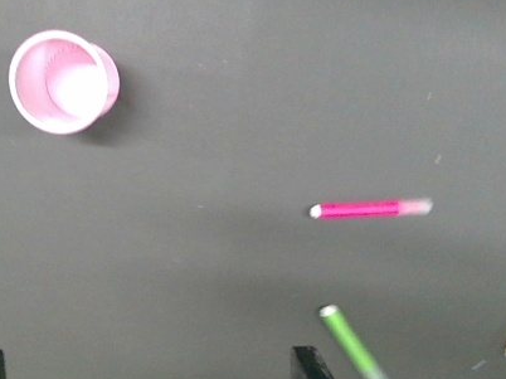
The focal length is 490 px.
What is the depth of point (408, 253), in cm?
57.2
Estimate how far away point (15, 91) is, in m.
0.444
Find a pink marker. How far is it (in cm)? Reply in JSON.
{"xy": [371, 209], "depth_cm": 55.7}
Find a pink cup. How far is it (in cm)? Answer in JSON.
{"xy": [62, 81], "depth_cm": 53.3}
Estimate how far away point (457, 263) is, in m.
0.574
